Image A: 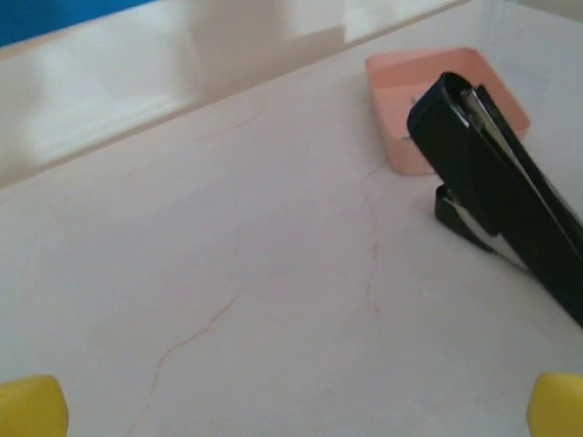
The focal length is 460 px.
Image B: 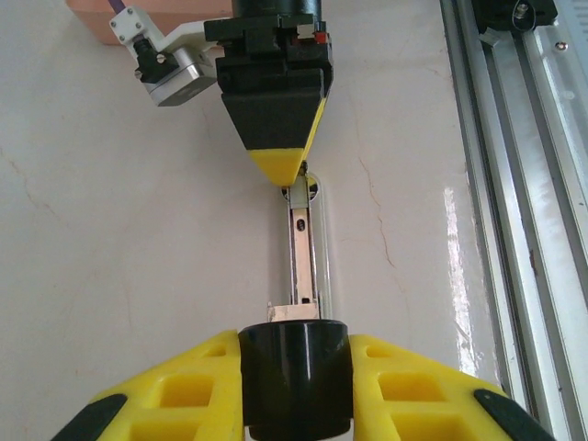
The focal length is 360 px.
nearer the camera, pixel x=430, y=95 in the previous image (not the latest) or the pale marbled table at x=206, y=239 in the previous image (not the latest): pixel x=430, y=95 in the previous image (not the latest)
